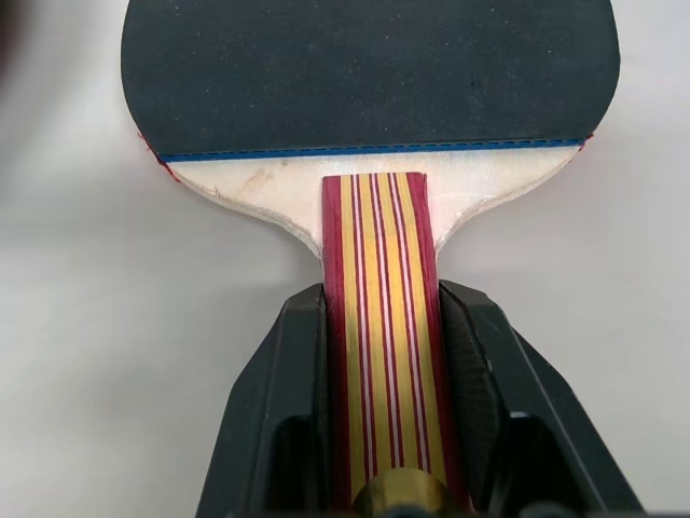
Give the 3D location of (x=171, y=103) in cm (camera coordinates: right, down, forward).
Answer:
(-4.3, -4.0, 10.9)

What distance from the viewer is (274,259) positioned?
0.12 meters

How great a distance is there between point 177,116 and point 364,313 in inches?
2.79

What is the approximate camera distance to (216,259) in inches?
4.74

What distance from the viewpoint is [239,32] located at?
0.380 ft

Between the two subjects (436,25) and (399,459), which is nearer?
(399,459)

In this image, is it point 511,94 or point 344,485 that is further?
point 511,94

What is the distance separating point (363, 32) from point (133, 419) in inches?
4.59

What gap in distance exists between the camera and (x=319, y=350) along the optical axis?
69 millimetres

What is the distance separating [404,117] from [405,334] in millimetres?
59

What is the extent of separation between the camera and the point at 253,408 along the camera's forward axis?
61mm

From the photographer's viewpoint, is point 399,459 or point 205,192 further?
point 205,192

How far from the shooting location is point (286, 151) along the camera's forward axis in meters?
0.11

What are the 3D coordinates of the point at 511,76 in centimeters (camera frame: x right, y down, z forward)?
(4.5, -4.8, 11.1)

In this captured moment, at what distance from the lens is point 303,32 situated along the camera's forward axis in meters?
0.12

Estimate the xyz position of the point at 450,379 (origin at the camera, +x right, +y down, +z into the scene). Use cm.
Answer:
(2.1, 2.3, 7.9)

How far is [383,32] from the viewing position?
116 mm

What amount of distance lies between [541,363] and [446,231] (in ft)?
0.14

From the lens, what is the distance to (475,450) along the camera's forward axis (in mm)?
67

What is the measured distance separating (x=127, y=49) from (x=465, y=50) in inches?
3.62
